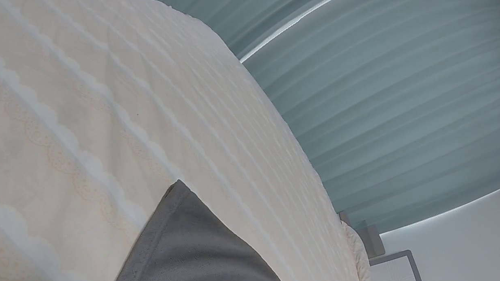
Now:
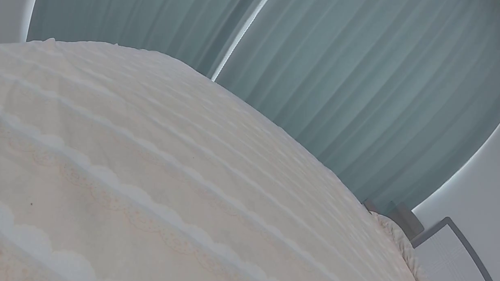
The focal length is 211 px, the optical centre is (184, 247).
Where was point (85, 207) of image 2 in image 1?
[162, 127]
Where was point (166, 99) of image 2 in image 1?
[204, 74]
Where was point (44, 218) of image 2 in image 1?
[143, 124]
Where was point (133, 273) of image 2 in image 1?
[182, 165]
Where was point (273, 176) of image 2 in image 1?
[264, 155]
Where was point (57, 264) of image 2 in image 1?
[151, 147]
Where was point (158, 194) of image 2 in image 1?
[195, 135]
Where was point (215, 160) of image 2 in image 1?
[228, 129]
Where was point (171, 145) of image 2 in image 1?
[204, 110]
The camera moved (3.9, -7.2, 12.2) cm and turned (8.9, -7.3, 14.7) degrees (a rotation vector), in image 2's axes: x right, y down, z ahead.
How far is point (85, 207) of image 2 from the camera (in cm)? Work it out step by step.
Match in image 1: (162, 127)
Lens distortion: too large to triangulate
Depth ≈ 13.1 cm
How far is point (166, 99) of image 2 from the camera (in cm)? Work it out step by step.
Match in image 1: (204, 74)
Lens distortion: too large to triangulate
Depth ≈ 33.8 cm
